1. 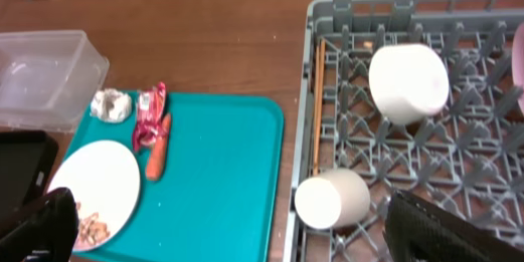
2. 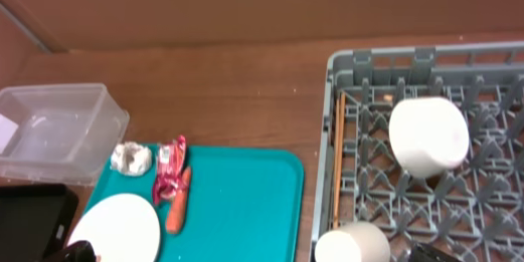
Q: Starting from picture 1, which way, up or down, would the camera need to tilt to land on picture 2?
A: up
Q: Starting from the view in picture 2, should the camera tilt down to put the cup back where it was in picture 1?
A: yes
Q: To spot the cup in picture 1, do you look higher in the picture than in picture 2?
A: yes
